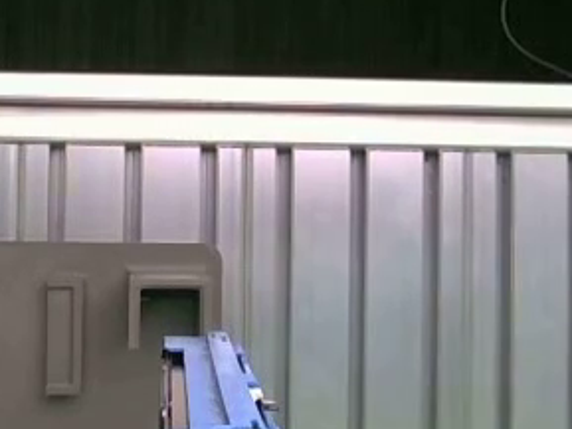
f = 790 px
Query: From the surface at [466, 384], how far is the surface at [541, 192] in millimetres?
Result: 111 millimetres
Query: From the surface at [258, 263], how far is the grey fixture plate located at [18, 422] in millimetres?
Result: 146 millimetres
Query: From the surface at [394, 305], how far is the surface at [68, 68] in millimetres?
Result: 869 millimetres
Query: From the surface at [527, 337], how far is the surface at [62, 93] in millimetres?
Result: 279 millimetres
